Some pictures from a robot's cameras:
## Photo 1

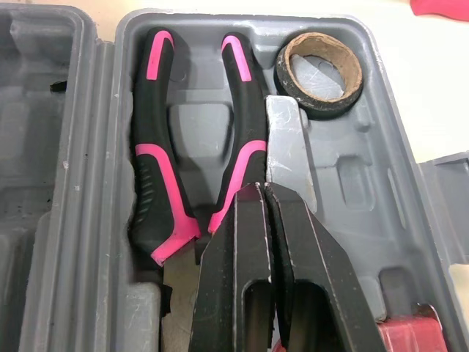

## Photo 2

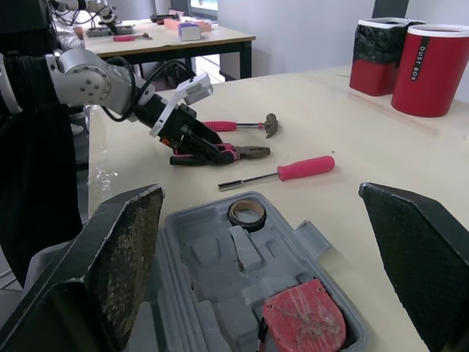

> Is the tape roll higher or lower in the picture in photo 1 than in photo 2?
higher
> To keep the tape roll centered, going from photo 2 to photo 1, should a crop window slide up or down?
up
